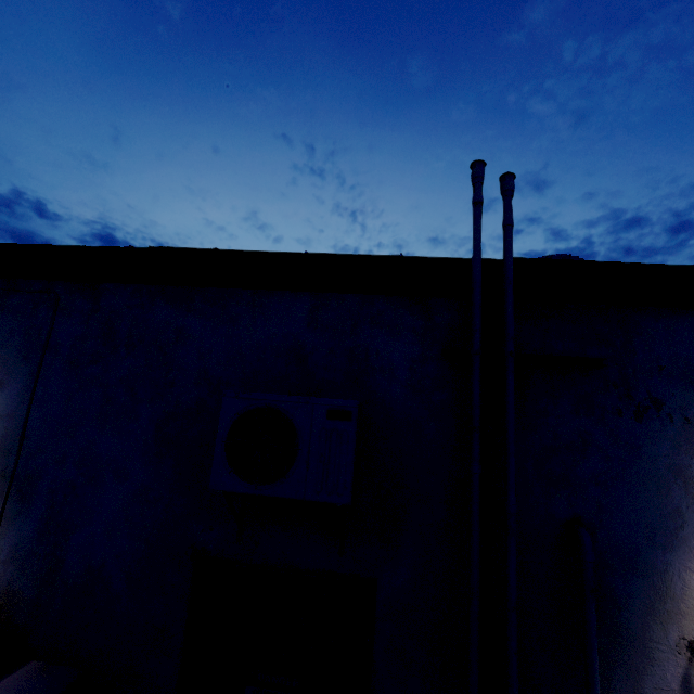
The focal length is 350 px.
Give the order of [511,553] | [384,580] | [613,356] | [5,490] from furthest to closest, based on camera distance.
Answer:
1. [5,490]
2. [613,356]
3. [384,580]
4. [511,553]

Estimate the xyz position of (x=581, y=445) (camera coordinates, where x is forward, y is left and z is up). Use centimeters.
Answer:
(213, -144, -60)

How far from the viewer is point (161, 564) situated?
2.22 metres

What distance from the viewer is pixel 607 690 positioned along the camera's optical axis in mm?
1869

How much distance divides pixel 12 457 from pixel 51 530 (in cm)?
61

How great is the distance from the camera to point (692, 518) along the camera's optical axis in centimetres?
199

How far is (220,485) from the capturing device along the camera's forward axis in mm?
1874

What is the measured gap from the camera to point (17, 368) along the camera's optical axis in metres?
2.61

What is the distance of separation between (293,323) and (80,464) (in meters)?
1.77

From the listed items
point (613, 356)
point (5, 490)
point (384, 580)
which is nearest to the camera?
point (384, 580)

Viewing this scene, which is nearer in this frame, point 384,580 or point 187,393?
point 384,580

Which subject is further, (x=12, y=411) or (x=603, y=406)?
(x=12, y=411)

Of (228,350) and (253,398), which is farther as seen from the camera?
(228,350)

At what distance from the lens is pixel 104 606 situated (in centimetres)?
220

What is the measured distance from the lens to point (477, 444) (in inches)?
81.3

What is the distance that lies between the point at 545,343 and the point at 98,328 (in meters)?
3.19

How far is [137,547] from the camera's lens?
226 cm

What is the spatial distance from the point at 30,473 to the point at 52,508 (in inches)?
12.0

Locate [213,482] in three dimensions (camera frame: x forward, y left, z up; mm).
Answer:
(1882, 726, -732)

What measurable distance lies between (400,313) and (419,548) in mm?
1479

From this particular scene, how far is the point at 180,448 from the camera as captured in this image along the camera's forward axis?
7.75 ft

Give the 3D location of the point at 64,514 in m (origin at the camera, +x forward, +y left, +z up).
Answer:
(2.35, 1.91, -1.13)

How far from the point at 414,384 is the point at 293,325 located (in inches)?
36.8
